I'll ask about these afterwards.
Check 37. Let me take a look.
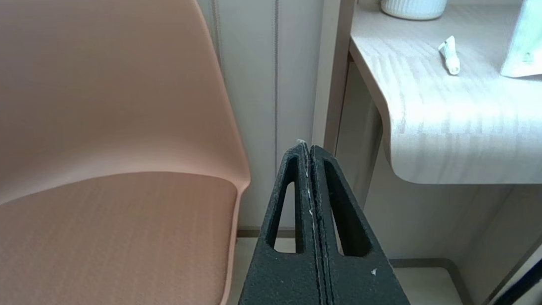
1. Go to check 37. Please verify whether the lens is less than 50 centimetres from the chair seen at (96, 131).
No.
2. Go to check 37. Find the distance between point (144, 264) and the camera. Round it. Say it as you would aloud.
Forty-seven centimetres.
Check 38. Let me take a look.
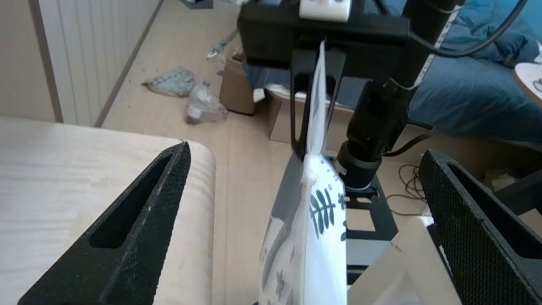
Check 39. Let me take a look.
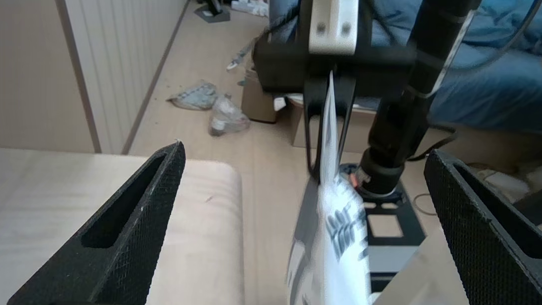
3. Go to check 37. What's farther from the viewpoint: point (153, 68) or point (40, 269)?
Point (153, 68).
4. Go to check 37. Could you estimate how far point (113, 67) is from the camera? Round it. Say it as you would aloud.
Fifty-seven centimetres.
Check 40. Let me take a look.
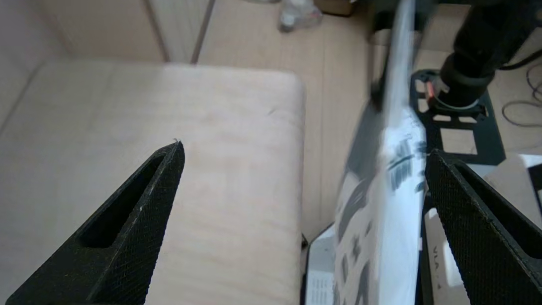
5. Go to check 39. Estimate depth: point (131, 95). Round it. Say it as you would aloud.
One hundred sixty-three centimetres.
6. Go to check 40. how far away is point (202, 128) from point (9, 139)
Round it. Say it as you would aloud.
Twenty-three centimetres.
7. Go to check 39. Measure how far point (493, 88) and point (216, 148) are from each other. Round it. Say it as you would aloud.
One hundred twenty-seven centimetres.
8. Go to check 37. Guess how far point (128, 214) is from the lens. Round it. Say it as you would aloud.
Fifty-five centimetres.
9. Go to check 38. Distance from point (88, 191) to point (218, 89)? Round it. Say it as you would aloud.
One hundred sixty-six centimetres.
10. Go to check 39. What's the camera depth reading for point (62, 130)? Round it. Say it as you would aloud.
Forty centimetres.
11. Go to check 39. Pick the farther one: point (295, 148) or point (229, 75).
Point (229, 75).
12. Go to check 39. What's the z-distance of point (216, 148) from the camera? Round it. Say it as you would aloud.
One hundred sixty-three centimetres.
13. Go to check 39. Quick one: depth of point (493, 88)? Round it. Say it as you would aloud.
One hundred thirty-two centimetres.
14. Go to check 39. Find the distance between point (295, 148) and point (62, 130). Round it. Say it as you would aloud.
One hundred forty-one centimetres.
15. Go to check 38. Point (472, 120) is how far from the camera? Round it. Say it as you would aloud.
One hundred forty-five centimetres.
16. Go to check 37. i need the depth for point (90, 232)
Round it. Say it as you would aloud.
Fifty-two centimetres.
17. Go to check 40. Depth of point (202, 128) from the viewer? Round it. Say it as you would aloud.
Forty-one centimetres.
